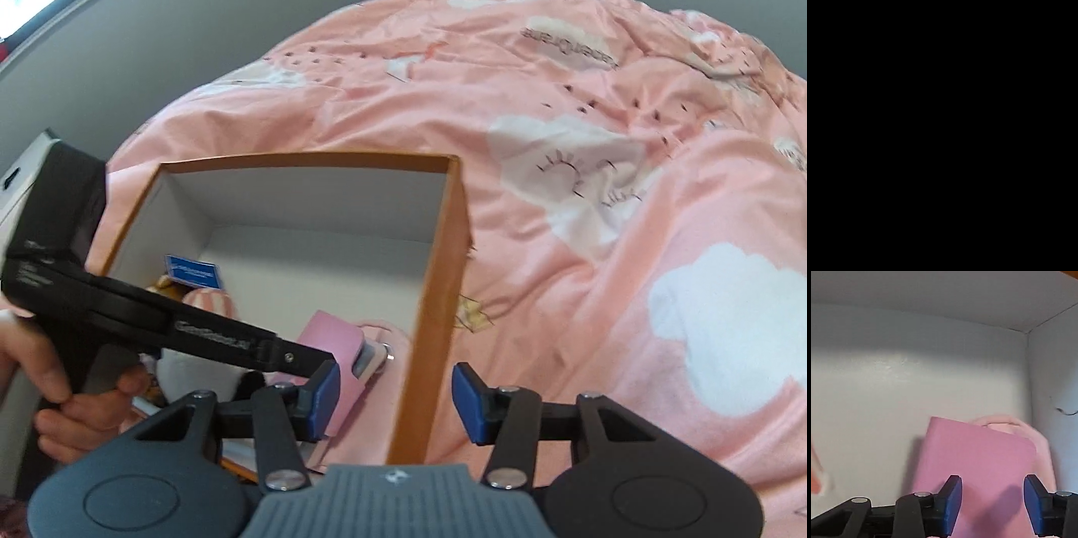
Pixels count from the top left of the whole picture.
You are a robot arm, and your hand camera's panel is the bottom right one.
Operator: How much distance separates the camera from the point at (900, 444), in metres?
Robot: Approx. 0.203 metres.
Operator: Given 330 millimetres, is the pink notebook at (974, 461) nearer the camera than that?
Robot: Yes.
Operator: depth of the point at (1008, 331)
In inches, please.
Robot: Approx. 10.2 inches.
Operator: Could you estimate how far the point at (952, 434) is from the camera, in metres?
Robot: Approx. 0.173 metres.
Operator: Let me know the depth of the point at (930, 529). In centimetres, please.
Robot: Approx. 9.7 centimetres.
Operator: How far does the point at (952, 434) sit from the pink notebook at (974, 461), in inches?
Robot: Approx. 0.9 inches.
